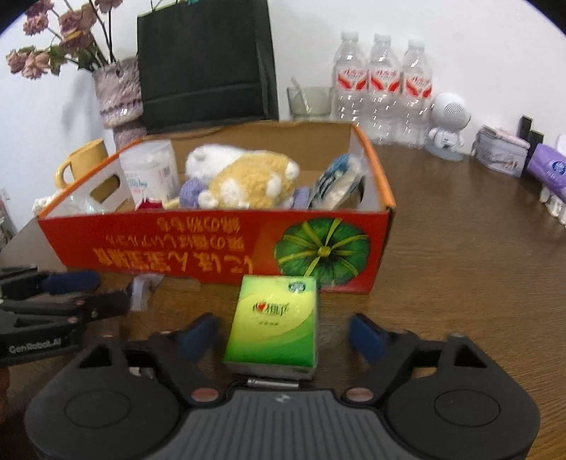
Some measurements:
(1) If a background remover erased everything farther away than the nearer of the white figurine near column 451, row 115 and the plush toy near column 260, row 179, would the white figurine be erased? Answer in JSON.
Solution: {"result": "yes"}
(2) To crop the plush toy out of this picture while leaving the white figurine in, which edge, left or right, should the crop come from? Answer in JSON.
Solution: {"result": "left"}
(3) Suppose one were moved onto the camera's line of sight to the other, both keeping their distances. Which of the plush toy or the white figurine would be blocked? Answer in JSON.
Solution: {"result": "the white figurine"}
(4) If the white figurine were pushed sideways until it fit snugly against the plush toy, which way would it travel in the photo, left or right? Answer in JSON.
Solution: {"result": "left"}
